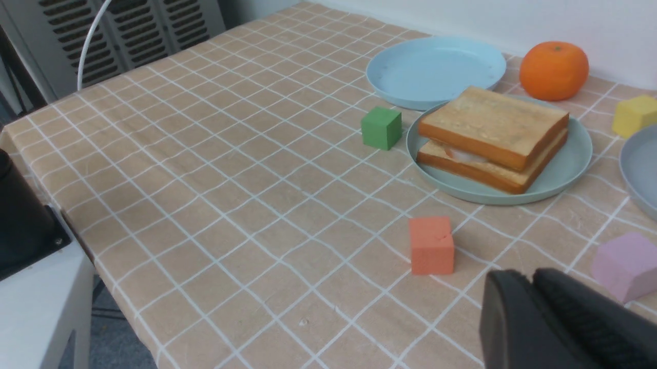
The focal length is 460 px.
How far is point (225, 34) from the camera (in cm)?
87.4
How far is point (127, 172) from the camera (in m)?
0.568
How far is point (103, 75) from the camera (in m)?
1.031
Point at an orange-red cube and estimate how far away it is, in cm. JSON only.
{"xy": [432, 242], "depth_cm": 38.0}
